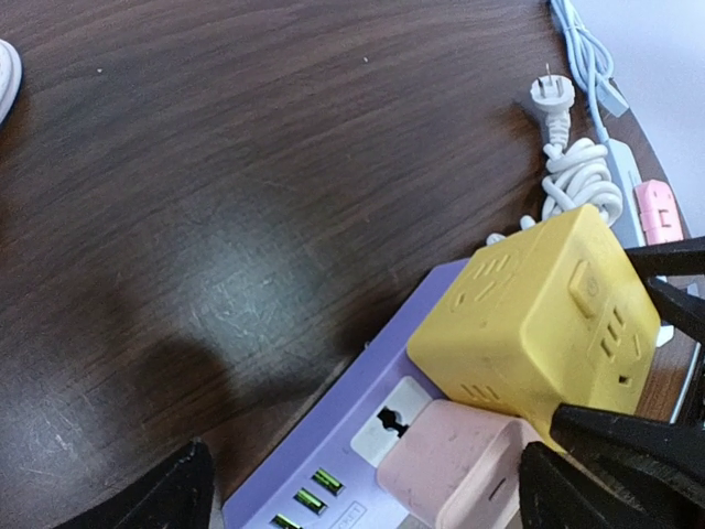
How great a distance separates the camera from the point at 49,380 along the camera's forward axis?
108 millimetres

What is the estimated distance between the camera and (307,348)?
0.502ft

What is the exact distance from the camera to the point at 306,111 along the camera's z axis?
174 millimetres

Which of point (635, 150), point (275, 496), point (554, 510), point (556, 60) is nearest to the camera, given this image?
point (554, 510)

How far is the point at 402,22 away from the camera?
0.706 ft

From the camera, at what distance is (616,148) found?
24.7 centimetres

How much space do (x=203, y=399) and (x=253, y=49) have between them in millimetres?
175

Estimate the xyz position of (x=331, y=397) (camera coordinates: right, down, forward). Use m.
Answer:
(-0.013, 0.049, 0.144)

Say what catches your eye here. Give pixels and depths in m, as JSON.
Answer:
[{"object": "purple strip", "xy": [331, 441], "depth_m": 0.118}, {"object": "pink plug", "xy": [457, 476], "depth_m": 0.092}]

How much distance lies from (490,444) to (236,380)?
9.8cm

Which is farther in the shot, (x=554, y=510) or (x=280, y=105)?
(x=280, y=105)

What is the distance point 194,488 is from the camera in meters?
0.081

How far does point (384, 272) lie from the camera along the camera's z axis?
17.3 cm

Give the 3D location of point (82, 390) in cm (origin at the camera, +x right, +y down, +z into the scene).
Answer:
(-11.1, 4.6, 11.4)

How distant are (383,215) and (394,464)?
0.113 metres

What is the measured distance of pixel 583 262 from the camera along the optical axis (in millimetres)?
91

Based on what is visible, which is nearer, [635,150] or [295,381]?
[295,381]

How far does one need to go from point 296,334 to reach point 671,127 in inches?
19.66
